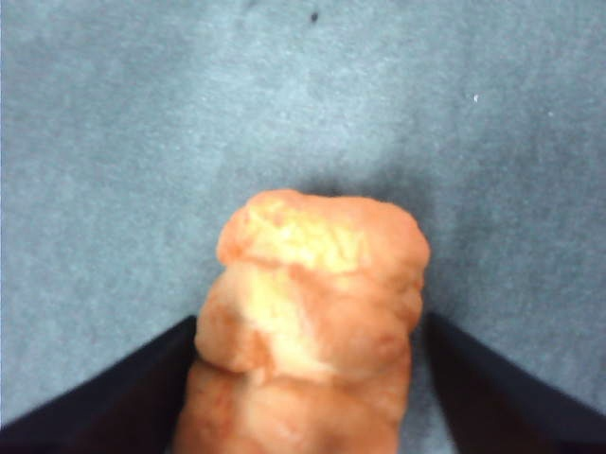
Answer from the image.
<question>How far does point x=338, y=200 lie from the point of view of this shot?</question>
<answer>11.0 cm</answer>
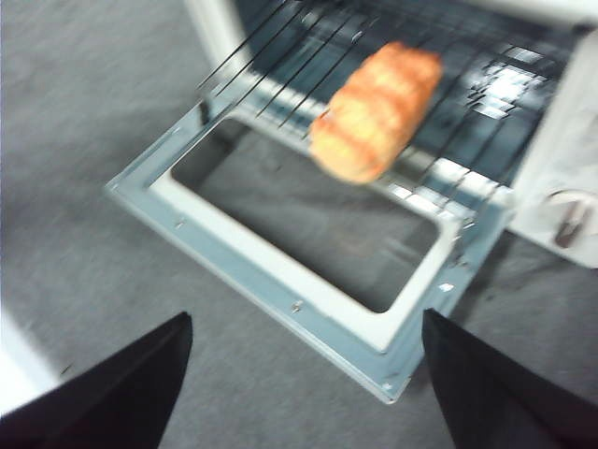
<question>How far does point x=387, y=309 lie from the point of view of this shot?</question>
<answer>32.3 cm</answer>
